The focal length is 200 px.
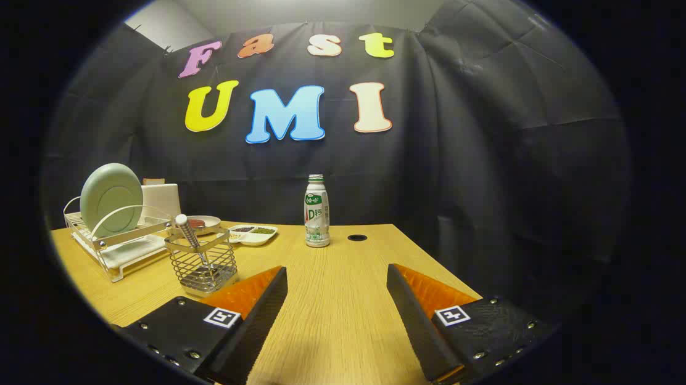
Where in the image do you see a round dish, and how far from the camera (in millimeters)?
[208, 221], 631 millimeters

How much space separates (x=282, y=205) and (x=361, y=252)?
0.501 meters

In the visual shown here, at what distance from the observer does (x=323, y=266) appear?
368 mm

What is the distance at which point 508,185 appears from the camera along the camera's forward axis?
510 millimetres

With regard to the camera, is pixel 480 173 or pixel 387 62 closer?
pixel 480 173

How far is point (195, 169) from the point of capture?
2.606 feet

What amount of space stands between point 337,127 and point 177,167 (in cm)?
84.8

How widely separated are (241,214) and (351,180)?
518 millimetres

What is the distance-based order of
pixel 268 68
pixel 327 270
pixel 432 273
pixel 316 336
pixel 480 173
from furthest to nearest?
pixel 268 68 > pixel 480 173 > pixel 327 270 > pixel 432 273 > pixel 316 336

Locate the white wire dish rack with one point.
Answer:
(125, 247)

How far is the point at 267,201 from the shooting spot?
32.68 inches

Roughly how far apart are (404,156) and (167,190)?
3.224 feet

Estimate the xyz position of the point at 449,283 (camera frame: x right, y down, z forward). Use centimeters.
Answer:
(17.2, 16.9, 26.3)

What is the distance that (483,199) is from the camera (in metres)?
0.608

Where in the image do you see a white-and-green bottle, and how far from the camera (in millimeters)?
(316, 211), 479 millimeters

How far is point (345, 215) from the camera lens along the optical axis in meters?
0.841

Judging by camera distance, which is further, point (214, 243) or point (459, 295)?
point (214, 243)

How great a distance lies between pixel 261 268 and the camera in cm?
34.3

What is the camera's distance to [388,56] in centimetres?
83.0

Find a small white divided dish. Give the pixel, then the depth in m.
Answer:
(253, 234), 0.523 m

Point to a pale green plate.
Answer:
(110, 198)

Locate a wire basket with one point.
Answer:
(202,264)

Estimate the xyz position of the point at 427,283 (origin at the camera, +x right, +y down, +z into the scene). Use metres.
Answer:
(0.055, 0.068, 0.111)
